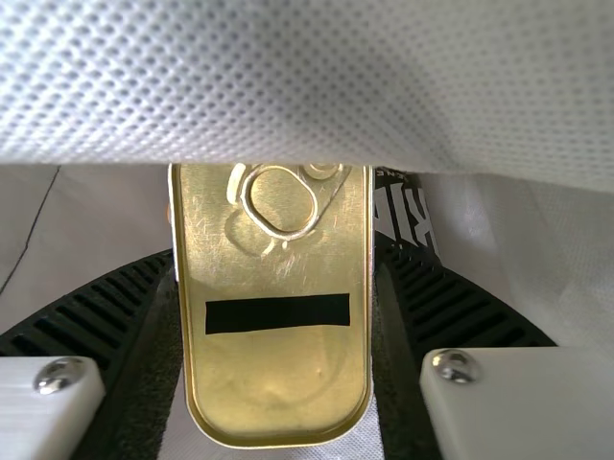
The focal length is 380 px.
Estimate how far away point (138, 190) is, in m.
0.257
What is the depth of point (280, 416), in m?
0.106
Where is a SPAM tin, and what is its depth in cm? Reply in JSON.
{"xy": [278, 373], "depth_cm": 10.5}
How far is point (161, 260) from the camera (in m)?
0.109
